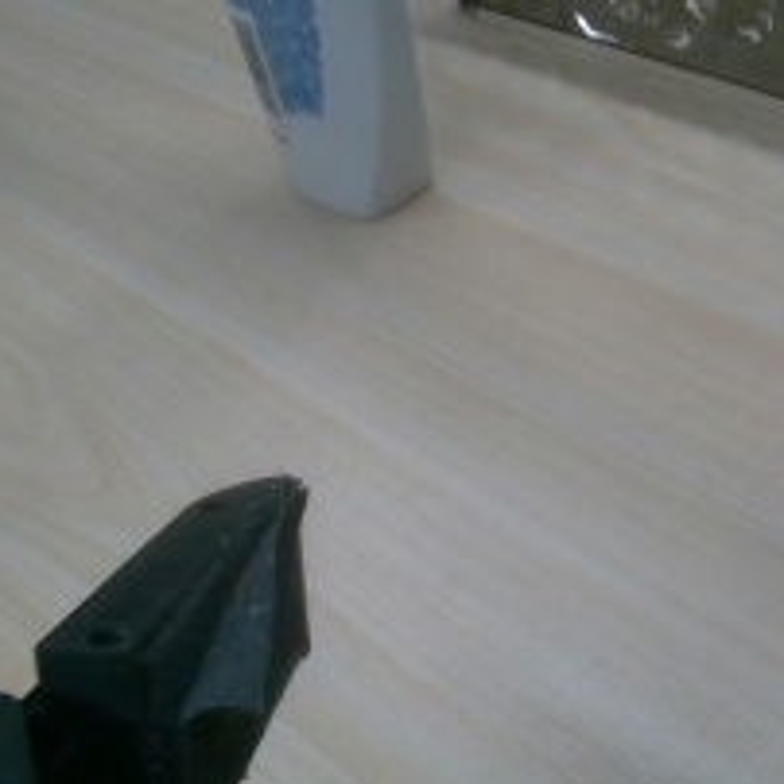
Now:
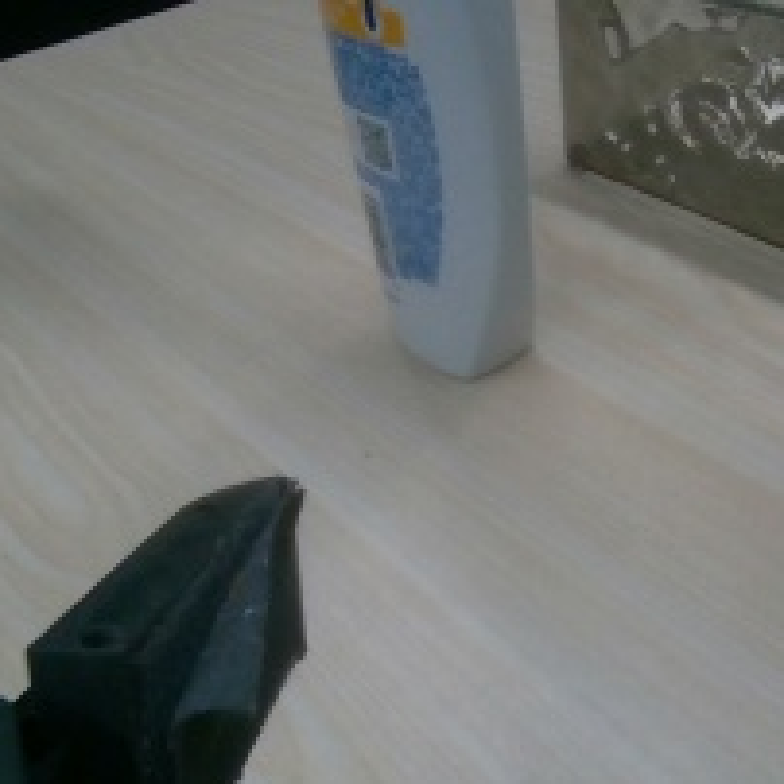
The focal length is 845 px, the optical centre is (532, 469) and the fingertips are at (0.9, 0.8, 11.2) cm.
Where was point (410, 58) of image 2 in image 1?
out of view
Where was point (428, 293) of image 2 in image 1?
[316, 126]
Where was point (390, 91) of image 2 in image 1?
out of view
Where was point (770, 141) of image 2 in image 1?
out of view
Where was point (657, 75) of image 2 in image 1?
out of view
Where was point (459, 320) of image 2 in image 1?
[351, 153]
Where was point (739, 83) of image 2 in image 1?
out of view
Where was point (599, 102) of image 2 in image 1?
out of view
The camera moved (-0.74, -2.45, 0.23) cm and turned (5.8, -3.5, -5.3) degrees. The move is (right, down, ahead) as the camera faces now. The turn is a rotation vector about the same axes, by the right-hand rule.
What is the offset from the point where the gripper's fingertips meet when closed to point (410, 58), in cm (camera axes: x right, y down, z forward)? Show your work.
In image 1: out of view, so can't triangulate
Depth by eye ≈ 18.7 cm
Right of the camera = (x − centre x) × depth ÷ focal length = (410 − 532) × 18.7 ÷ 845 = -2.7 cm
Down from the camera = (y − centre y) × depth ÷ focal length = (58 − 469) × 18.7 ÷ 845 = -9.1 cm
From the fingertips = (right, down, depth) − fingertips = (-2.7, -9.1, 18.7) − (0.9, 0.8, 11.2) = (-3.6, -9.9, 7.5) cm
Between the fingers? no
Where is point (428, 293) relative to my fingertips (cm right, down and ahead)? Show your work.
In image 1: (316, 126)
Lens distortion: small
Without the rotation = (316, 126) rotated by (-5.8, 3.5, 5.3) degrees = (404, 210)
Shift in y = 210 − 293 = -83 px
Pixels from centre = 210 − 469 = -259 px
Depth = (focal length × move down − pixels from centre × move ahead) ÷ shift = (845 × (-2.45) − (-259) × 0.23) ÷ (-83) = (-2070.25 − (-59.57)) ÷ (-83) = -2010.68 ÷ (-83) = 24.2 cm
Right of the camera = (x − centre x) × depth ÷ focal length = (428 − 532) × 24.2 ÷ 845 = -3.0 cm
Down from the camera = (y − centre y) × depth ÷ focal length = (293 − 469) × 24.2 ÷ 845 = -5.0 cm
From the fingertips = (right, down, depth) − fingertips = (-3.0, -5.0, 24.2) − (0.9, 0.8, 11.2) = (-3.9, -5.8, 13.0) cm
Between the fingers? no
